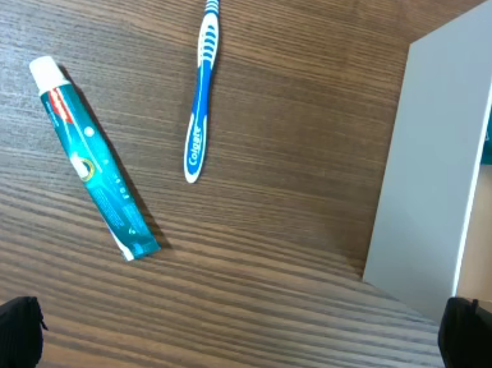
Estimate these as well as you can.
- max dimension of the teal toothpaste tube: 14.5 cm.
- width of the teal toothpaste tube in scene: 2.4 cm.
- direct distance the teal toothpaste tube seen at <84, 145>–the blue-and-white toothbrush seen at <193, 168>: 7.2 cm.
